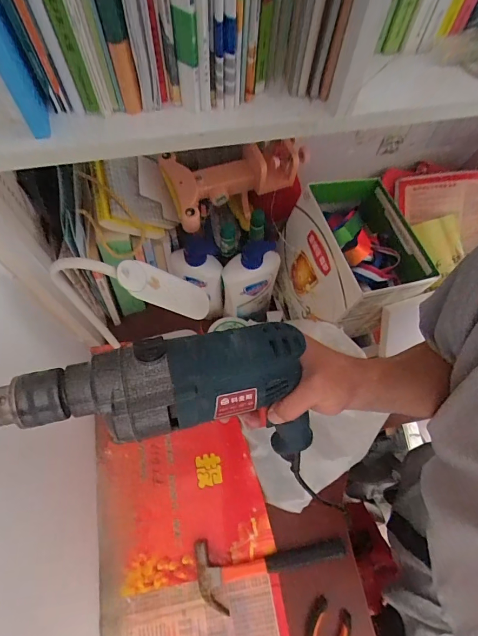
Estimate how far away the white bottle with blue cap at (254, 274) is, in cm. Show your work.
Opposite edges: (259, 240), (241, 317)
Physical size ≈ 13.7 cm
Size in pixels = sqrt((259 - 241)^2 + (317 - 240)^2) = 79 px
Focal length ≈ 370 px
Depth = focal length * physical size / size in pixels = 370 * 13.7 / 79 = 64.2 cm
